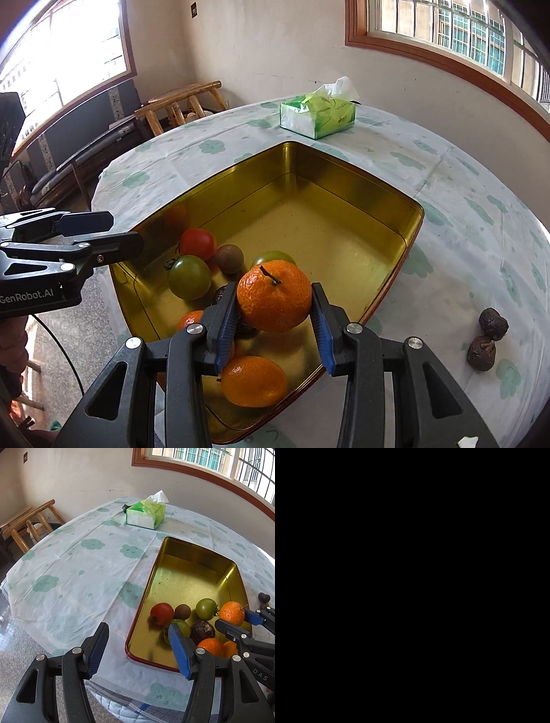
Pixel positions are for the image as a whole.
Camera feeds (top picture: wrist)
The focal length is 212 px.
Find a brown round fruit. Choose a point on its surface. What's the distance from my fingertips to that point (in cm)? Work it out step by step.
Where the fingertips would meet: pixel (275, 292), depth ≈ 12.9 cm
Brown round fruit: pixel (230, 258), depth ≈ 16.9 cm
Forward = object depth - fingertip depth = 16.9 - 12.9 = 4.0 cm
Right of the fingertips ≈ -3.6 cm
Down from the fingertips ≈ -1.7 cm
Distance = sqrt(forward^2 + right^2 + down^2) = sqrt(4.0^2 + (-3.6)^2 + (-1.7)^2) = 5.6 cm
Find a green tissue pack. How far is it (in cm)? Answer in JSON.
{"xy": [318, 114], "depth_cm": 31.1}
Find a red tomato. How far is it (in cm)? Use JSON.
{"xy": [198, 244], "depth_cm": 17.4}
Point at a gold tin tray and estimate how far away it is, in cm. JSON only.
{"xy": [310, 193], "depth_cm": 24.3}
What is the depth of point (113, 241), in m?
0.104
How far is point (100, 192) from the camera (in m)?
0.284
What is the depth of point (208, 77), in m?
1.710
